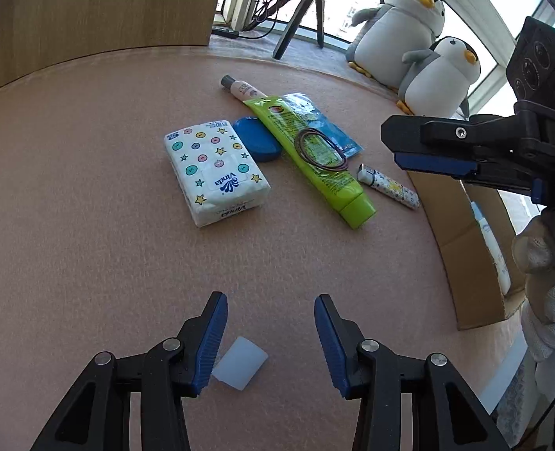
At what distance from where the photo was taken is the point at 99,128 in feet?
0.559

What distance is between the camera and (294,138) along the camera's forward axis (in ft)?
0.655

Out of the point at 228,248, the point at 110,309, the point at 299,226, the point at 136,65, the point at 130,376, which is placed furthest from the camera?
the point at 136,65

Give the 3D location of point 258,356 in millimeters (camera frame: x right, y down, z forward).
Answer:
(-11, 77, 126)

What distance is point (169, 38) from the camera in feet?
0.865

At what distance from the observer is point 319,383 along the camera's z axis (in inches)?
5.30

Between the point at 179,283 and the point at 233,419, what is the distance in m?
0.093

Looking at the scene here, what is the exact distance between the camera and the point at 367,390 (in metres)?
0.058

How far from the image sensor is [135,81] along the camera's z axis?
0.703 feet

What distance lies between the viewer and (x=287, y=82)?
28.8 centimetres

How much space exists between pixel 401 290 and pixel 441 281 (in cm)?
7.2

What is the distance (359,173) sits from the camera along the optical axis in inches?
9.11

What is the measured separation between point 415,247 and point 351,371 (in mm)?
196

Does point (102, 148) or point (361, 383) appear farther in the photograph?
point (102, 148)

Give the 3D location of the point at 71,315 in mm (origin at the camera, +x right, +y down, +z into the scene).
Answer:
(-132, 56, 103)

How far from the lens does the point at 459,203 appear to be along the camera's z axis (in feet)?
0.658

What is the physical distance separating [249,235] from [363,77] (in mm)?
447

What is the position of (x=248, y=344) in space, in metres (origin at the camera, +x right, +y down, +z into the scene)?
(-0.017, 0.069, 0.128)

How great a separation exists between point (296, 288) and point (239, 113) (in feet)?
0.591

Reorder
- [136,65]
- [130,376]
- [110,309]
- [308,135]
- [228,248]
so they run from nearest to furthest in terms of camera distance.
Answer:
1. [130,376]
2. [110,309]
3. [228,248]
4. [308,135]
5. [136,65]

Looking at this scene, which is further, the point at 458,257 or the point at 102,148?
the point at 458,257

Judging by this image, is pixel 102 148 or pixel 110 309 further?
pixel 102 148

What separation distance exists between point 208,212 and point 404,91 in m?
0.450
